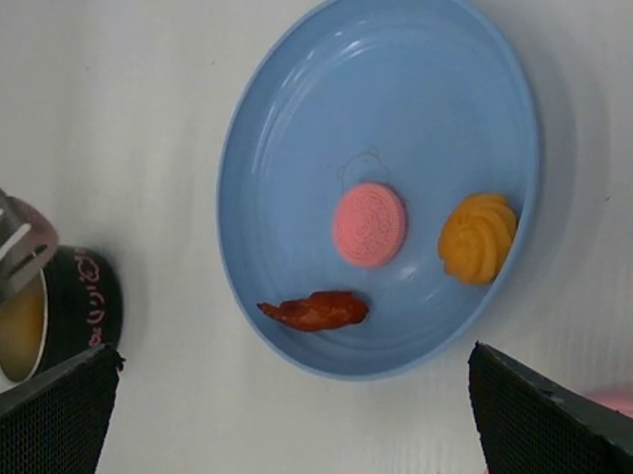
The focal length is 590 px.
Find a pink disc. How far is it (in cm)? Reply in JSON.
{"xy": [368, 225], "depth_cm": 30.5}
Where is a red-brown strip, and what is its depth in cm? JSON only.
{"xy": [316, 310], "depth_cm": 31.0}
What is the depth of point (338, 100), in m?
0.33
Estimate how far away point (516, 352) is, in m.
0.26
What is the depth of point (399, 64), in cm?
29.9
